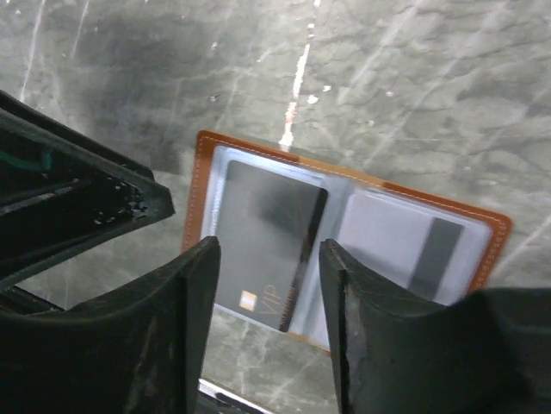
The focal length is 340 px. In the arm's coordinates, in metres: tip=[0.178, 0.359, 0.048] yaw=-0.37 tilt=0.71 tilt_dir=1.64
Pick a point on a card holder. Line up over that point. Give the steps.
Card holder: pixel (270, 202)
Spot straight below the gripper: (292, 227)
Error right in the image ~ -0.011 m
Error up in the image ~ 0.012 m
Image right, in the arm's axes = (cos(yaw), sin(yaw)) = (cos(-0.37), sin(-0.37)) = (0.932, -0.362)
Image up, in the arm's axes = (-sin(yaw), cos(yaw)) = (0.362, 0.932)
Move = error right * image right + error up * image up = -0.011 * (0.932, -0.362) + 0.012 * (0.362, 0.932) = (-0.006, 0.015) m
New position = tip + move = (0.178, 0.359) + (-0.006, 0.015) = (0.172, 0.374) m
Distance to move = sqrt((-0.006)**2 + 0.015**2) = 0.016 m
Lined up to begin with (within 0.02 m)? 0.016 < 0.02, so yes
